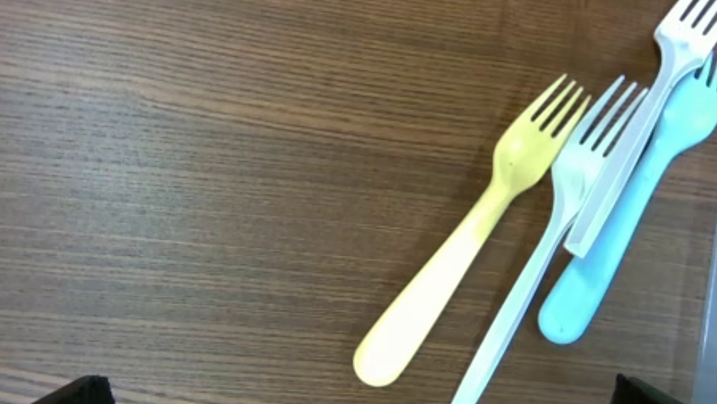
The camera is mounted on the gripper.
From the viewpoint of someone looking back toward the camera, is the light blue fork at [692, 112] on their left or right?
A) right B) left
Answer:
B
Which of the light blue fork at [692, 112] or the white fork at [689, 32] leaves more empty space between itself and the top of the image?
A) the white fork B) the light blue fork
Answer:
B
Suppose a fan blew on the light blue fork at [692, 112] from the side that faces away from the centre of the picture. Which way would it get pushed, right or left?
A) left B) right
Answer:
A
